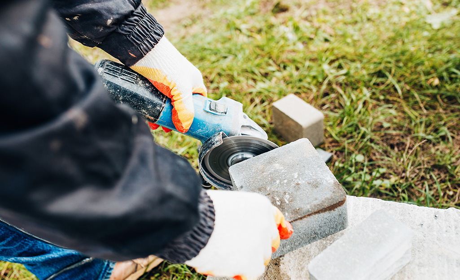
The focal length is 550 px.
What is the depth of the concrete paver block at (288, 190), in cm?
72.0
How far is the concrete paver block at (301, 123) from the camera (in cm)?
98.0
